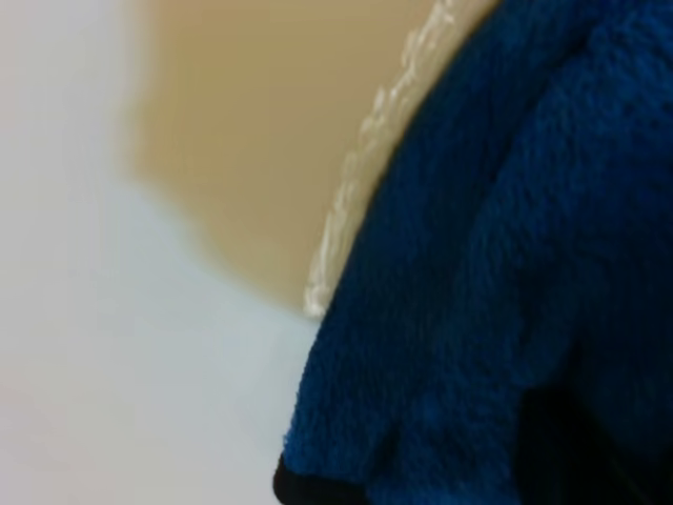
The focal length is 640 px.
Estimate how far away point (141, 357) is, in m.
0.151
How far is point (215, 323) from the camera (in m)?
0.142
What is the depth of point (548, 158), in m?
0.110
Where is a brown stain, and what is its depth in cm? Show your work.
Position in the image: (252, 138)
Edge pixels: (152, 60), (347, 145)
Size in the image = sqrt((347 - 152)**2 + (145 - 60)**2) = 213 px
Actual size ~ 3.9 cm
Depth = focal length * actual size / size in the image = 640 * 3.9 / 213 = 11.7 cm
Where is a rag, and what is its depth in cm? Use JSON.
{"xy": [493, 284], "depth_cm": 11.9}
